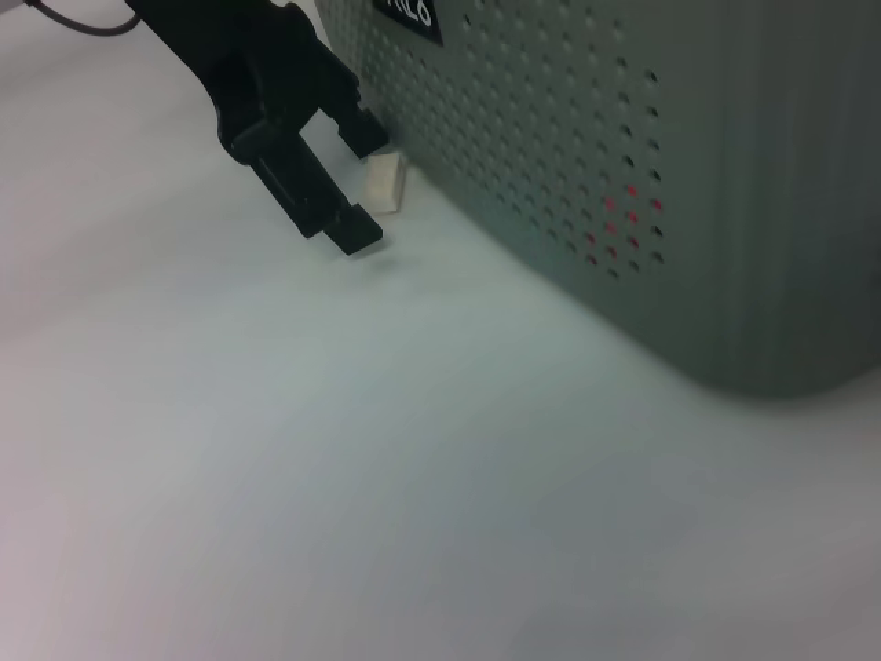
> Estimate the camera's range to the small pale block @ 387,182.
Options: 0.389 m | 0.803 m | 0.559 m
0.389 m
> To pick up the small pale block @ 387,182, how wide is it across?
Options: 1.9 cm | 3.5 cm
1.9 cm
